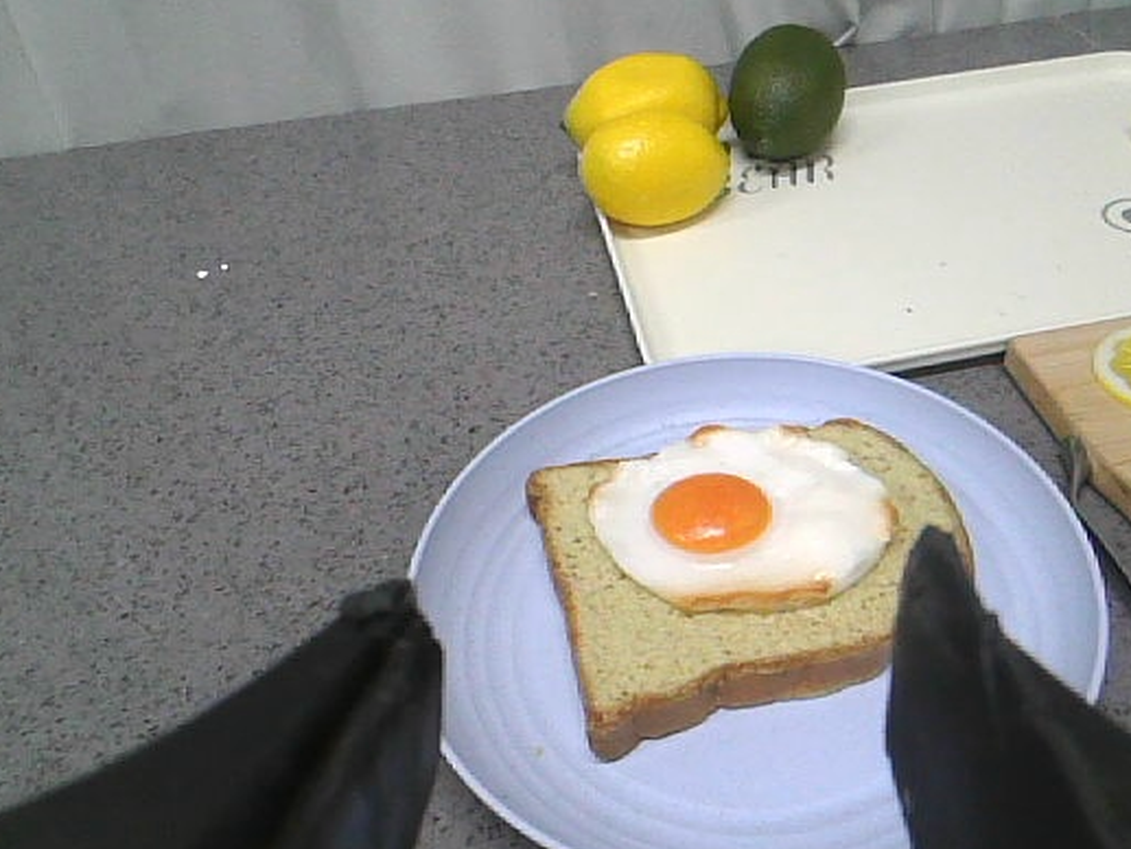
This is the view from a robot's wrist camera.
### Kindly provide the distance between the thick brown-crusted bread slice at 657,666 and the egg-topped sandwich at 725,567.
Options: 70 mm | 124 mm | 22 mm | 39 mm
39 mm

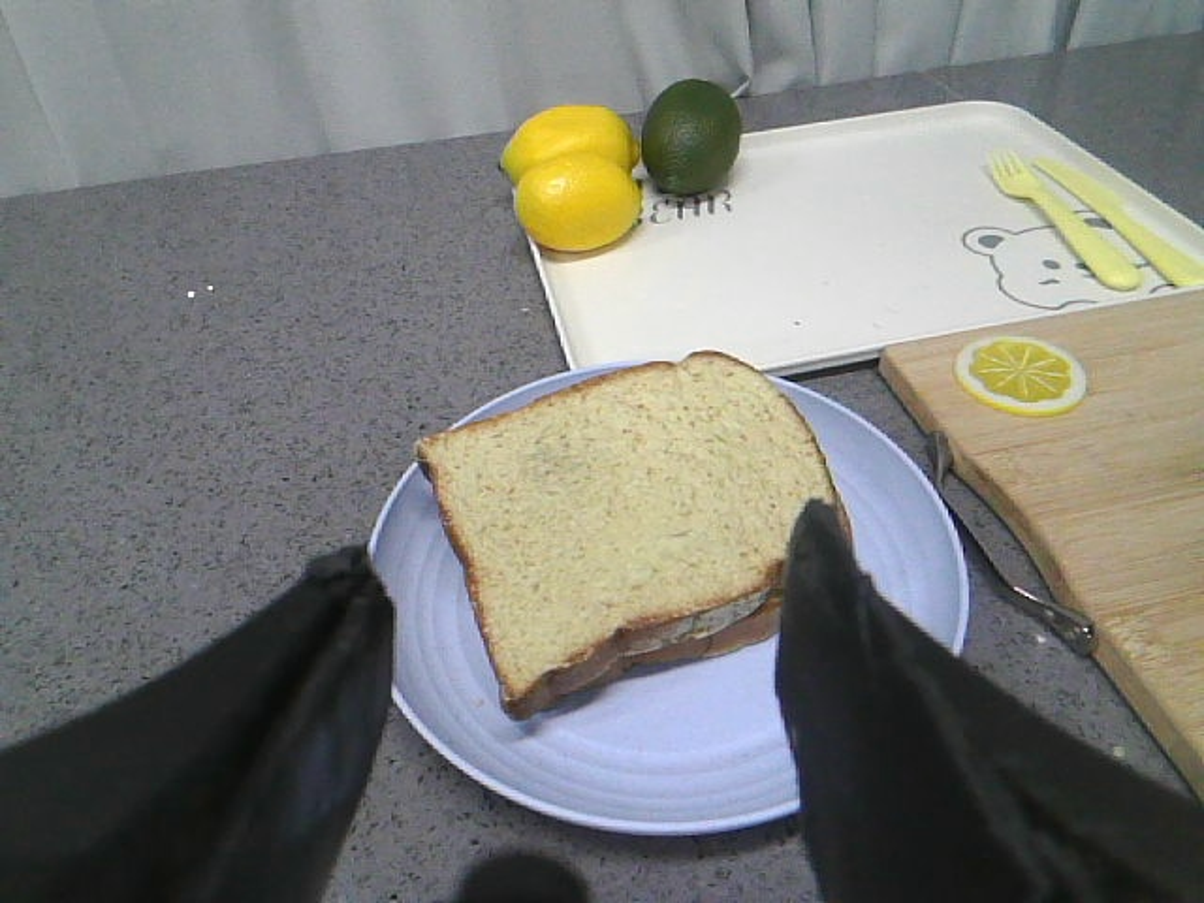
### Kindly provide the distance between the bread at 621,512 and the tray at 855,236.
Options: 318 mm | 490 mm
318 mm

